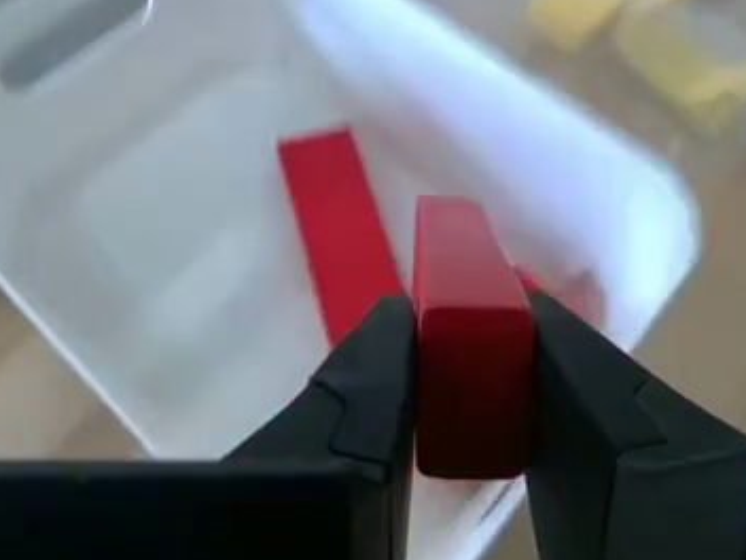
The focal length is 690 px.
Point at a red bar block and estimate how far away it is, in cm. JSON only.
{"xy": [473, 317], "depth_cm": 8.5}
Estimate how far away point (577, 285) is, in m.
0.23
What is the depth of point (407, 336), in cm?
8.7
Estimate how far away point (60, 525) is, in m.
0.04
